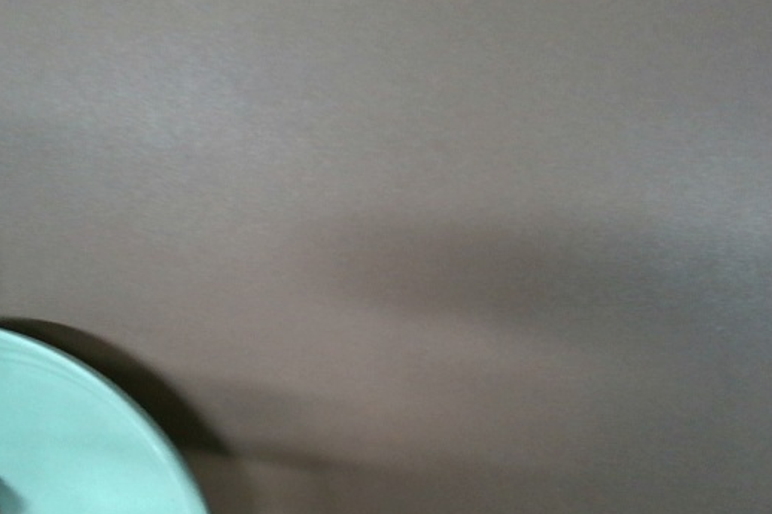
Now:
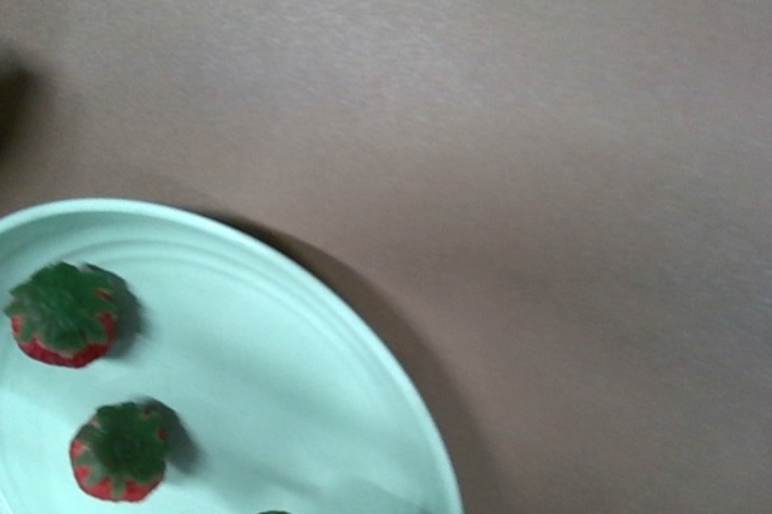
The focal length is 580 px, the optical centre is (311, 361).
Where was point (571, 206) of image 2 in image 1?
[204, 251]
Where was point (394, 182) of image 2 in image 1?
[91, 266]
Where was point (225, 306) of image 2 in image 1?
[8, 383]
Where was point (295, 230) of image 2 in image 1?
[40, 315]
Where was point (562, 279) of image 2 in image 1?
[219, 300]
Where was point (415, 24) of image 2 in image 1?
[68, 165]
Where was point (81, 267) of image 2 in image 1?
out of view
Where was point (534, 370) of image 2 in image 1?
[228, 367]
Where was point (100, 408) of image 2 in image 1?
out of view
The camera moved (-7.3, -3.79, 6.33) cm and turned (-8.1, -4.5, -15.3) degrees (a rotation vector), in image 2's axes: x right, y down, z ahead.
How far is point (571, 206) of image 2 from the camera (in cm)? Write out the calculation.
In image 1: (204, 251)
Lens distortion: small
Without the rotation = (204, 251) rotated by (8.1, 4.5, 15.3) degrees = (291, 146)
Parallax in x = 291 - 571 = -280 px
Pixels from centre = 291 - 311 = -20 px
Depth = (focal length * move right - pixels from centre * move ahead) / parallax = (580 * (-7.3) - (-20) * 6.33) / (-280) = (-4234 - (-126.6)) / (-280) = -4107.4 / (-280) = 14.7 cm
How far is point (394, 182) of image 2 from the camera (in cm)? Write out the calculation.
In image 1: (91, 266)
Lens distortion: small
Without the rotation = (91, 266) rotated by (8.1, 4.5, 15.3) degrees = (178, 133)
Parallax in x = 178 - 394 = -216 px
Pixels from centre = 178 - 311 = -133 px
Depth = (focal length * move right - pixels from centre * move ahead) / parallax = (580 * (-7.3) - (-133) * 6.33) / (-216) = (-4234 - (-841.89)) / (-216) = -3392.11 / (-216) = 15.7 cm
